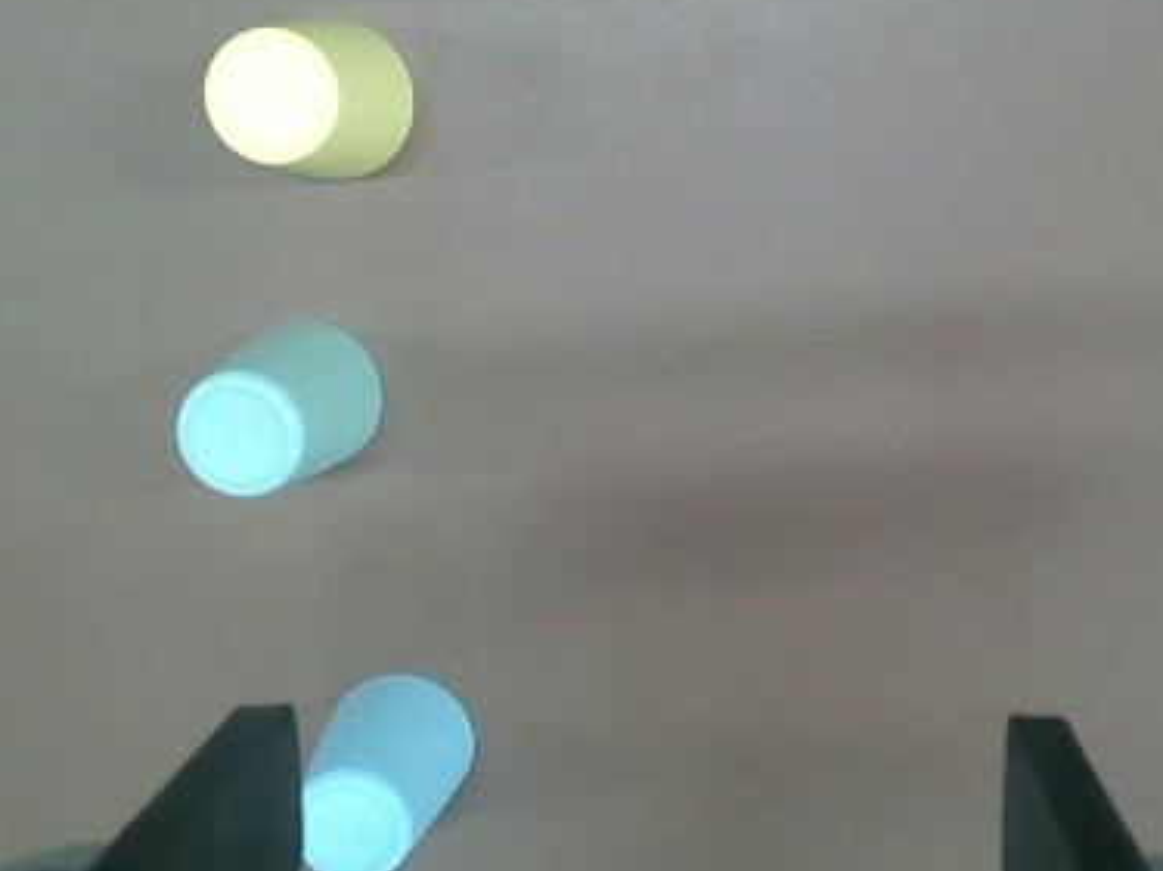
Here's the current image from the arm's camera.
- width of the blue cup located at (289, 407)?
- 6.7 centimeters
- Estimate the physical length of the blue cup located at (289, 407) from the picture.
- 10.0 centimeters
